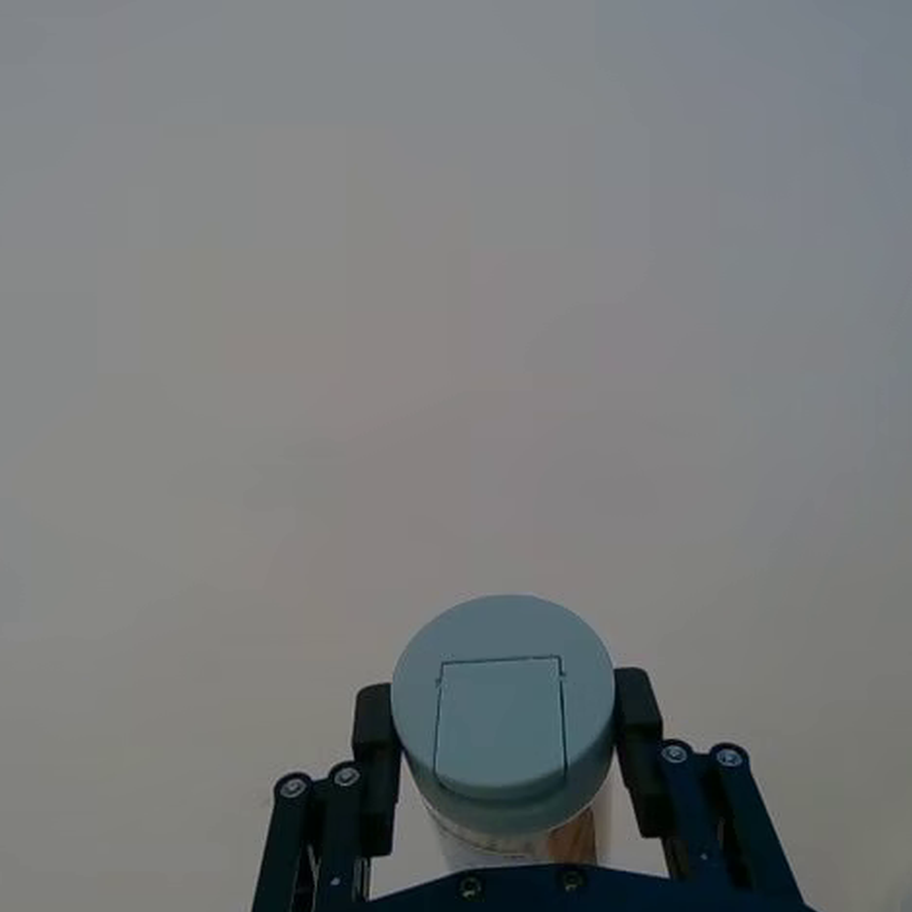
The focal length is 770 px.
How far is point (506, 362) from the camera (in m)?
0.489
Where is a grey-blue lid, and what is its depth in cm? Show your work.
Position in the image: (502, 685)
Opposite edges: (502, 596), (502, 833)
Size in pixels = 833 − 596 = 237 px
Physical size ≈ 5.4 cm
Depth = focal length × physical size / size in pixels = 770 × 5.4 / 237 = 17.5 cm
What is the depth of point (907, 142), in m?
0.652
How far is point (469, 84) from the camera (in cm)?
50.9
